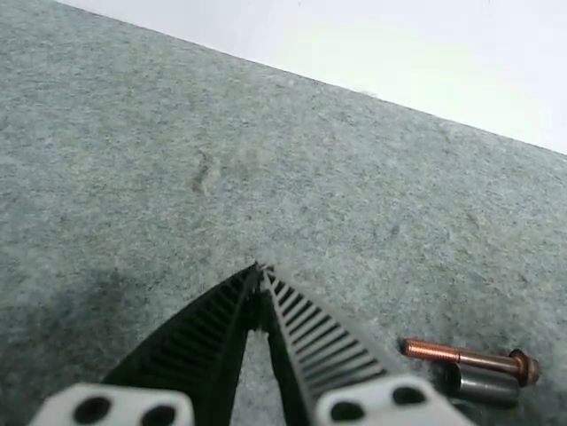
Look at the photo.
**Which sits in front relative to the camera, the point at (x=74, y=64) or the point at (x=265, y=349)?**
The point at (x=265, y=349)

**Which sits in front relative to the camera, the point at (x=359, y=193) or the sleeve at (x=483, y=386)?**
The sleeve at (x=483, y=386)

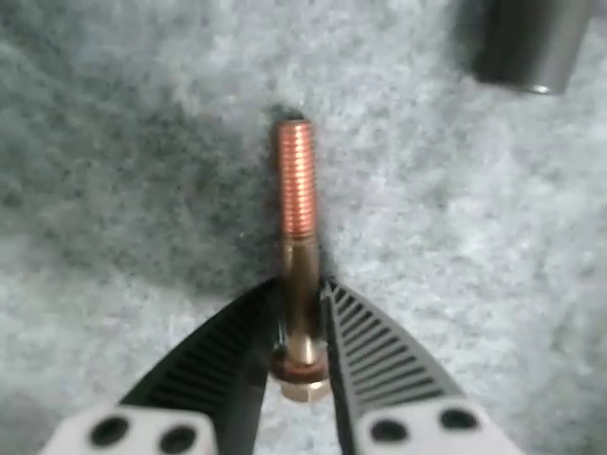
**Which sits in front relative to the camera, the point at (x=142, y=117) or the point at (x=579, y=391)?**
The point at (x=142, y=117)

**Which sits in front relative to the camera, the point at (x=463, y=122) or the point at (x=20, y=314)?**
The point at (x=463, y=122)

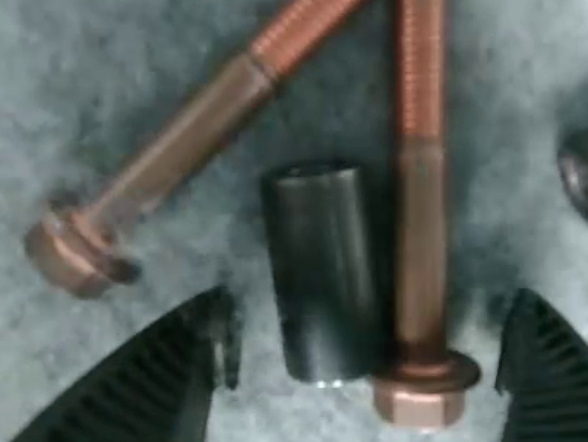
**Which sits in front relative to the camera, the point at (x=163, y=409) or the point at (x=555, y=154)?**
The point at (x=163, y=409)

